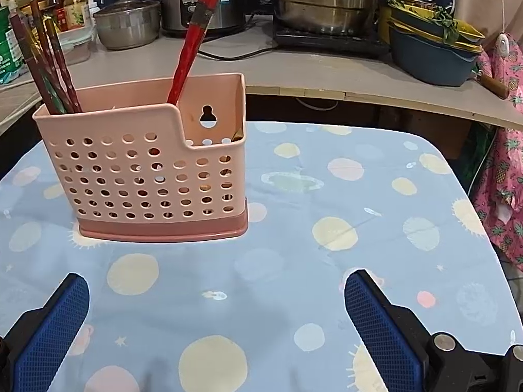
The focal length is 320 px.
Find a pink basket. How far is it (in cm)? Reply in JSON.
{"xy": [145, 168], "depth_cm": 26.5}
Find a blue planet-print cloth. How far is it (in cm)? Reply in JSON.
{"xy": [216, 379], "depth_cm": 20.8}
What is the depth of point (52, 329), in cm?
8.0
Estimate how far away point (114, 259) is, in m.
0.302
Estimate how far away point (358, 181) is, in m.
0.366
